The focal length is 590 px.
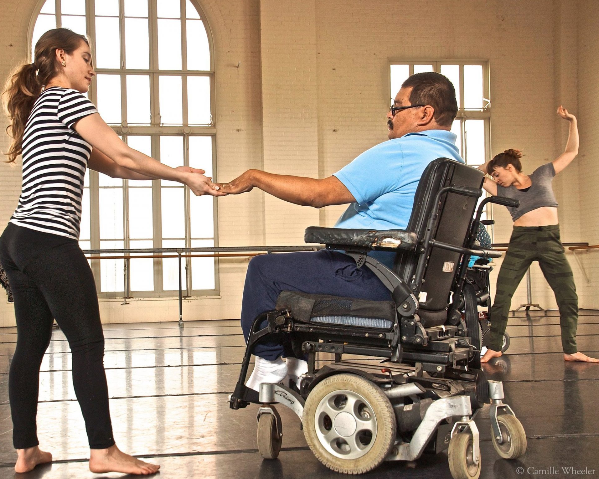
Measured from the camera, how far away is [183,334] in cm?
616

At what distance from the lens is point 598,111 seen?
8.02 meters

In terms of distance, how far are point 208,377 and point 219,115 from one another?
5485 millimetres

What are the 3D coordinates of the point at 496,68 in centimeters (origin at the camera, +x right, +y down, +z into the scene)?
(296, -258, 882)

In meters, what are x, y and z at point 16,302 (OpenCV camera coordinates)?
(-0.87, 0.20, 1.81)

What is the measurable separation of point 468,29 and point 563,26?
4.56 feet

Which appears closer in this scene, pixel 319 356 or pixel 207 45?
pixel 319 356

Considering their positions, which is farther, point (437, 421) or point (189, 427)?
point (189, 427)

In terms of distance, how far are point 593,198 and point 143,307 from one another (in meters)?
6.49

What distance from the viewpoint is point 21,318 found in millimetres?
1812

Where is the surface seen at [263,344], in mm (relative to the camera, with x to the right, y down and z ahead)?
(-116, 337, 1880)

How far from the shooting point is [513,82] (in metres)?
8.83

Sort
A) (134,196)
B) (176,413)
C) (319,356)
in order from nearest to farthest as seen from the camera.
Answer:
(176,413)
(319,356)
(134,196)

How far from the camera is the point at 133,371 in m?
3.75

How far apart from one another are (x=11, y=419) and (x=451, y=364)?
6.09ft

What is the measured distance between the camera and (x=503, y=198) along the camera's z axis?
192 cm

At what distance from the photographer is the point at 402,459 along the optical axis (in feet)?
5.57

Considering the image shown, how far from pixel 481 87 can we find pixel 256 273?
7963mm

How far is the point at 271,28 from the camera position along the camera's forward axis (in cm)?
806

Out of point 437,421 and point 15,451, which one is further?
point 15,451

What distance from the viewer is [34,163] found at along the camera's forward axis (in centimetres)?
174

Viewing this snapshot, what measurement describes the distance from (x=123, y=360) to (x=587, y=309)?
6.85m

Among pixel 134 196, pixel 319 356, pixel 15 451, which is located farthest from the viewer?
pixel 134 196
